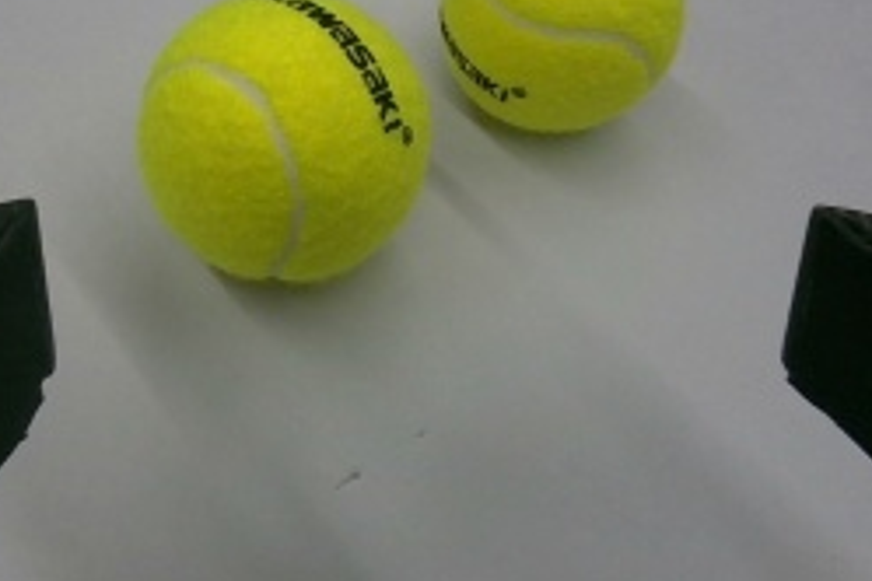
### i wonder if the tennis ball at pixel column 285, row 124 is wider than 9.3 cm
no

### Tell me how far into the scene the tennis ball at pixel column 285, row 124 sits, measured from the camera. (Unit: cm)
about 14.6 cm

